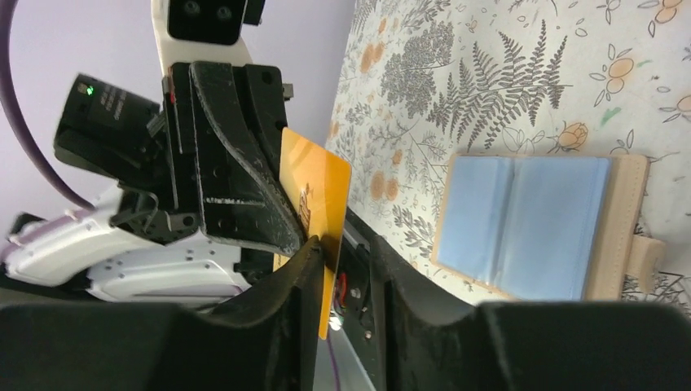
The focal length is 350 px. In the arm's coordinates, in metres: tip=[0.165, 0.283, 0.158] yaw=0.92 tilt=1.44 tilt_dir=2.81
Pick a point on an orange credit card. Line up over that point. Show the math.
Orange credit card: pixel (317, 180)
Spot straight below the gripper: (573, 263)
Gap right in the image: about 0.009 m (measured in the arm's xy plane; from this camera angle, the point appears left of the landing spot)
Gap up in the image: about 0.022 m
Image right, in the arm's axes = (cos(yaw), sin(yaw)) = (cos(0.92), sin(0.92)) = (0.606, 0.796)
Image up, in the arm's axes = (-sin(yaw), cos(yaw)) = (-0.796, 0.606)
Move = gap right * image right + gap up * image up = 0.009 * (0.606, 0.796) + 0.022 * (-0.796, 0.606) = (-0.012, 0.020) m
Goal = tip + move = (0.165, 0.283) + (-0.012, 0.020) = (0.153, 0.303) m
Distance to move = sqrt((-0.012)^2 + 0.020^2) = 0.023 m
Lined up before moving (within 0.02 m)? 0.023 >= 0.02, so no
